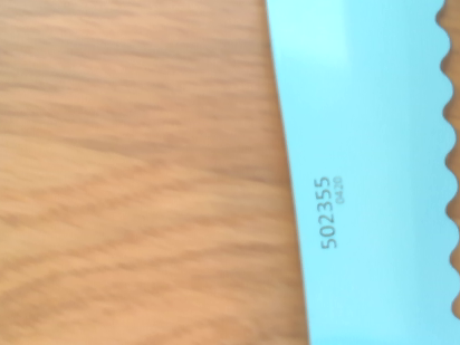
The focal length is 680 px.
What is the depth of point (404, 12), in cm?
14.9
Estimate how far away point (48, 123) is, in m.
0.152
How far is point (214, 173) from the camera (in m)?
0.152
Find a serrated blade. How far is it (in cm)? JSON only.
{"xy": [357, 122], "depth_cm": 14.7}
